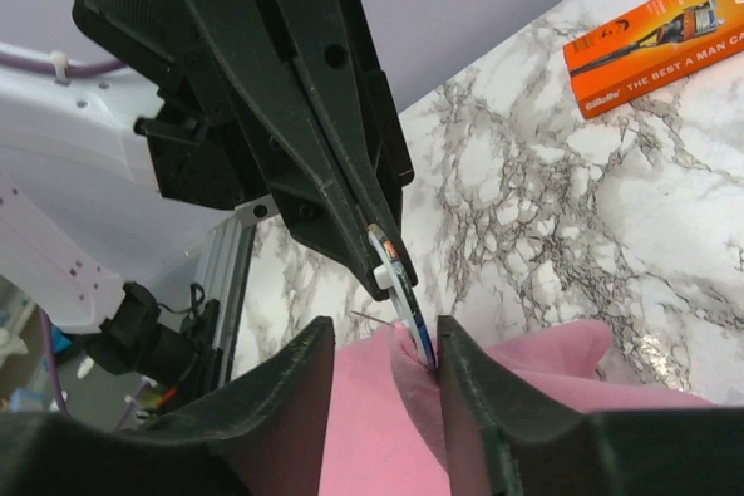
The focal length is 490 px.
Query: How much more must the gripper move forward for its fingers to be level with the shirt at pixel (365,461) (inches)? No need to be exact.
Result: 2 in.
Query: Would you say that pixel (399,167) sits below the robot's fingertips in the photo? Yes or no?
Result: No.
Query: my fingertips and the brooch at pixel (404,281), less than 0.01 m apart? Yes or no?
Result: No.
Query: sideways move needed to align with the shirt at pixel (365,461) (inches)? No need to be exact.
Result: 1 in left.
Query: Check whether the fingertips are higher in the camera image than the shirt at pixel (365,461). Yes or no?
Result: Yes.
